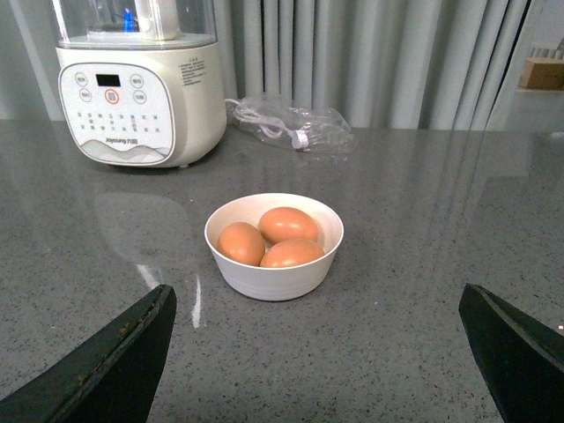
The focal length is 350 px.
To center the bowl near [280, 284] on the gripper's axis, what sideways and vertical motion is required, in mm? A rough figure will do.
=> Left 10 millimeters / down 111 millimeters
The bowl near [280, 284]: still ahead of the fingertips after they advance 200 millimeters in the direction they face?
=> No
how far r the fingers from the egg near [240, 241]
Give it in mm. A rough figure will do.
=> About 197 millimeters
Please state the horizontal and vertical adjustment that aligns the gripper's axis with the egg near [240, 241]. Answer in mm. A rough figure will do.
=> Left 44 millimeters / down 95 millimeters
